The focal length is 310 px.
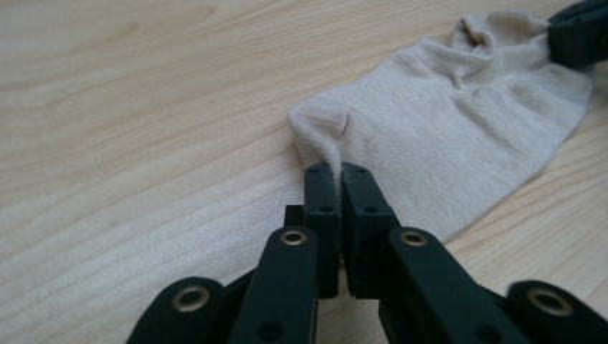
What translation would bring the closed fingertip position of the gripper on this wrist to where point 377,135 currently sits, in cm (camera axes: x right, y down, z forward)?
(1.8, -2.1, 0.1)

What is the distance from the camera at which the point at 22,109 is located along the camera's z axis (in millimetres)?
134

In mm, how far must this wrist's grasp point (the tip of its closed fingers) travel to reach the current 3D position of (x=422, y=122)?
50

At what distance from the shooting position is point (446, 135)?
0.123m

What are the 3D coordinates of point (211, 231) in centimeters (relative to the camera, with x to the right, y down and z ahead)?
(-3.3, 2.1, 11.0)

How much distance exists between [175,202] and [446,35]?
0.170 m

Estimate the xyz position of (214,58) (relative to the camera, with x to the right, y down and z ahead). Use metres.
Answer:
(-0.046, -0.058, 0.158)

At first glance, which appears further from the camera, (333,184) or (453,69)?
(453,69)

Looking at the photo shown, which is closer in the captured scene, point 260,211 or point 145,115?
point 260,211

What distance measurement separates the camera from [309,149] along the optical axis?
0.109 meters

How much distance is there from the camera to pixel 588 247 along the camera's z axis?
11.4 centimetres

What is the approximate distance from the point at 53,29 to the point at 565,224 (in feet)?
0.840

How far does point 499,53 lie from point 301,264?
157 mm

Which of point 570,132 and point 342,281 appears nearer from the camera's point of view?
point 342,281

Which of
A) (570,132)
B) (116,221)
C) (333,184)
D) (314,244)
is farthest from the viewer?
(570,132)

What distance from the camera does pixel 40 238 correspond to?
10.6 cm

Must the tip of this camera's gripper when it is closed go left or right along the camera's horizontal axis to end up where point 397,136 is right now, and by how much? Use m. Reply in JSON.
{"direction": "right", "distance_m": 0.026}

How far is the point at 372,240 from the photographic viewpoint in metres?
0.076

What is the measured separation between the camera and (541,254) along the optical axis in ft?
0.368

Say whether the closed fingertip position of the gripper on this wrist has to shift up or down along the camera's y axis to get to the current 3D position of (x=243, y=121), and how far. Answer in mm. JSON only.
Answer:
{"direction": "up", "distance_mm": 30}

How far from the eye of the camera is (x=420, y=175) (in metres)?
0.107

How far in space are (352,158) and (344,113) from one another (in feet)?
0.060

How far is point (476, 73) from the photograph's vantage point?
15.0 centimetres

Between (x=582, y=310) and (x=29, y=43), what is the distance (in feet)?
0.760

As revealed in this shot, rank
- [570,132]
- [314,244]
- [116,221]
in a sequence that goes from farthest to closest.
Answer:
[570,132] → [116,221] → [314,244]

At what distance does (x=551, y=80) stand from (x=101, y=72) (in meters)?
0.222

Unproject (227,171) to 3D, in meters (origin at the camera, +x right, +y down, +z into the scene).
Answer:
(-0.031, 0.000, 0.124)
